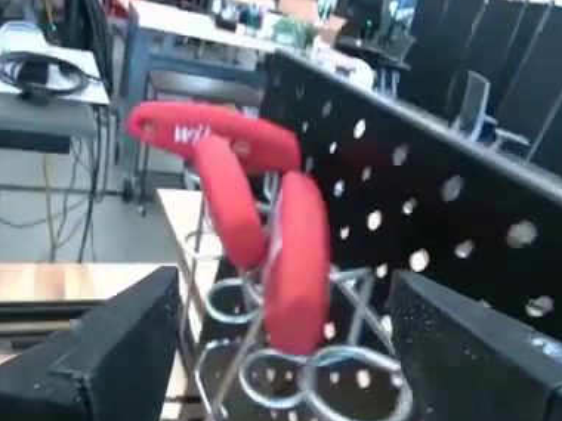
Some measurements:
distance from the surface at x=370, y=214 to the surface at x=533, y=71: 4022 mm.
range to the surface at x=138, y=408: 77 mm.
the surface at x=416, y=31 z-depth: 4432 mm.
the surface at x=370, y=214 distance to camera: 179 mm.
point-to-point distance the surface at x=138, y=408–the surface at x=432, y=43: 4660 mm.
